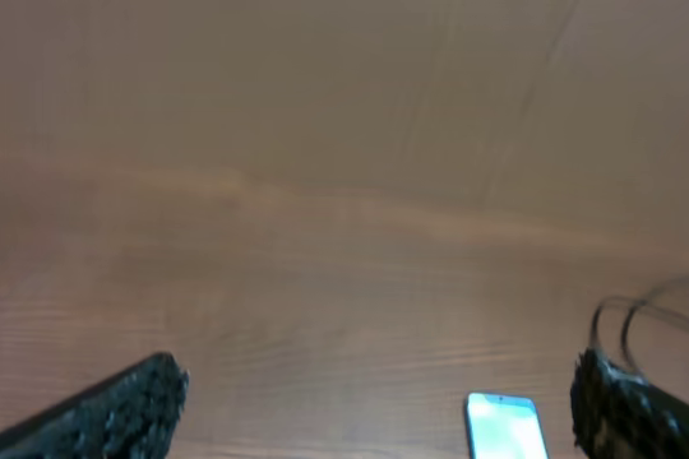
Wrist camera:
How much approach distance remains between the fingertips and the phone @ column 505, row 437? 19.7 centimetres
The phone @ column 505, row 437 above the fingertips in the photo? no
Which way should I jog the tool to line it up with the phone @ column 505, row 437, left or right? right
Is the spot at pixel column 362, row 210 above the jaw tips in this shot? yes
